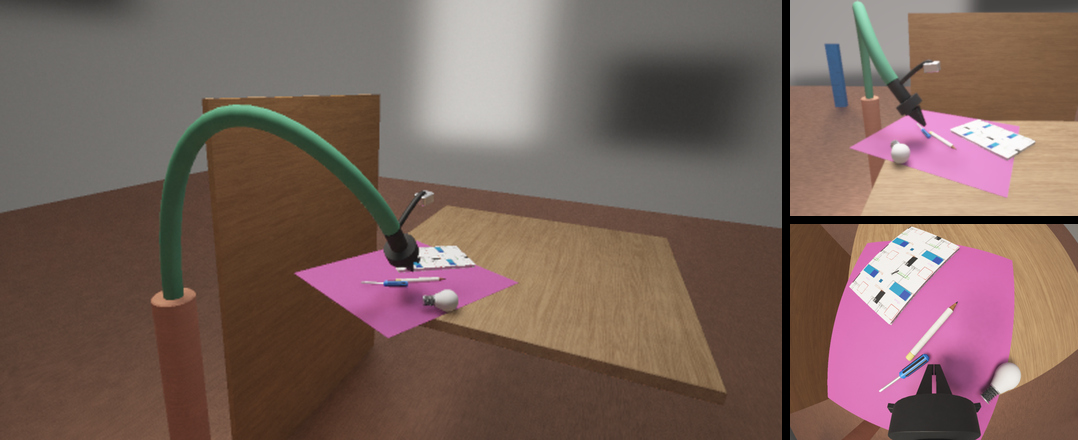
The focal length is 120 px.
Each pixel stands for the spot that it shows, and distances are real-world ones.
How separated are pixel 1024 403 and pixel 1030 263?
1284 millimetres

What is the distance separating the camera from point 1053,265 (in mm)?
221

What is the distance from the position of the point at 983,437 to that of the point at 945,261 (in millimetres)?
1430

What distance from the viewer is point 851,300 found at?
237mm

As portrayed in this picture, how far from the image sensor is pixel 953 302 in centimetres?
22.2

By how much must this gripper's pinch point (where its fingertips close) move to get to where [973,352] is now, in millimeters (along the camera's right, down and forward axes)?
(69, -9, 49)

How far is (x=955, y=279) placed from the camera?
227 mm

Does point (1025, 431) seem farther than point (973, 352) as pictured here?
Yes

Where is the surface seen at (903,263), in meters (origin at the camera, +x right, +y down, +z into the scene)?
(-0.064, -0.144, 0.228)

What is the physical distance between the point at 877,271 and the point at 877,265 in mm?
19

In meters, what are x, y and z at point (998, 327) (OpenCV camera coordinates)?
(0.120, -0.009, 0.212)

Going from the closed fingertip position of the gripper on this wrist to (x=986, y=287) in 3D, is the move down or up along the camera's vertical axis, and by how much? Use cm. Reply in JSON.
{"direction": "up", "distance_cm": 13.3}

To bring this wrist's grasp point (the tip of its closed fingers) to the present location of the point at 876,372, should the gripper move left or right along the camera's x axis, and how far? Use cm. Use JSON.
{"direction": "left", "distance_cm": 11.2}

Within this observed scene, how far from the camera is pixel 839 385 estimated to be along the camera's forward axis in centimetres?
21.7

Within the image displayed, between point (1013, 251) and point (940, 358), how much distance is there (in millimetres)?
319

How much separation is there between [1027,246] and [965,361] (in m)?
0.38

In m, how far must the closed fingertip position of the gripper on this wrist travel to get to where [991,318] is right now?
0.14

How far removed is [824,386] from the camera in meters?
0.35

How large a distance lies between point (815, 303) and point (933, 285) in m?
0.57

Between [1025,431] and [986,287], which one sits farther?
[1025,431]

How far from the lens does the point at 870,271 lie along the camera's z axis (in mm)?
232

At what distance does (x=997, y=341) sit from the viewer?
0.687 ft

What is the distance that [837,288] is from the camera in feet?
1.83

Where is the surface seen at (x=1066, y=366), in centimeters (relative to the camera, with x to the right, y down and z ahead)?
(161.9, 41.9, 86.6)
